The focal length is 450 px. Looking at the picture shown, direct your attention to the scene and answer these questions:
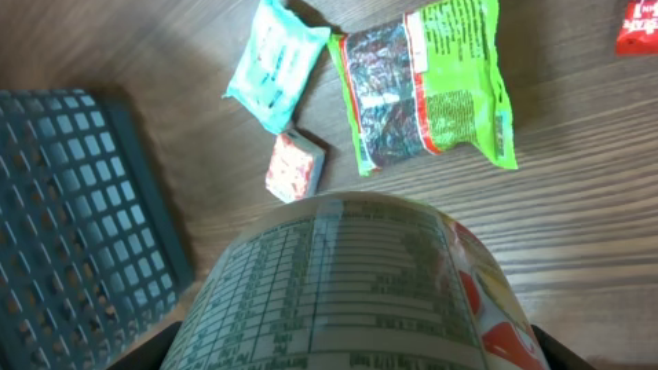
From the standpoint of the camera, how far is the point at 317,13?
0.44 metres

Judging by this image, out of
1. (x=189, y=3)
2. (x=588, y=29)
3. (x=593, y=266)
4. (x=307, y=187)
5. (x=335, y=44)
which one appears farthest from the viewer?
(x=189, y=3)

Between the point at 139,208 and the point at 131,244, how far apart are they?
0.171 feet

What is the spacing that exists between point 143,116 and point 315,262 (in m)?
0.65

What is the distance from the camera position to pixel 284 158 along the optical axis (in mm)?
491

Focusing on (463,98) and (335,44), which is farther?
(335,44)

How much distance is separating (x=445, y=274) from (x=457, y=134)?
0.30 meters

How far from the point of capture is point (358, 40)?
400 mm

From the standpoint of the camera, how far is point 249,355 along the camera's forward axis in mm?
61

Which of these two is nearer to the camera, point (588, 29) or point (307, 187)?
point (588, 29)

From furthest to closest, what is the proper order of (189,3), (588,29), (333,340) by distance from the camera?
(189,3), (588,29), (333,340)

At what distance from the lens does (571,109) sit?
340 mm

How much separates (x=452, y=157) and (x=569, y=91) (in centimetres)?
11.4

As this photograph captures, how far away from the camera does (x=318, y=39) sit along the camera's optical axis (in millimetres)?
431

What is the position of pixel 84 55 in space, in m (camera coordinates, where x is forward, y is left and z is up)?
(0.693, 0.368, 0.196)

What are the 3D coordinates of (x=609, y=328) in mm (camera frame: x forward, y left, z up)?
(375, -246, -126)

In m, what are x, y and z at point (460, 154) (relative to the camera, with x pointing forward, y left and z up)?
(0.404, -0.121, 0.028)

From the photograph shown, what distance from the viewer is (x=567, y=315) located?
0.39 meters

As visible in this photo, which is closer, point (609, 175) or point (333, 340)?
point (333, 340)

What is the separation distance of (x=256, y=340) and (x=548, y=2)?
356mm

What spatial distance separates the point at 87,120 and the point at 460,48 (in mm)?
506

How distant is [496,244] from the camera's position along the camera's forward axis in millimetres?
411

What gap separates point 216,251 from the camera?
656 millimetres
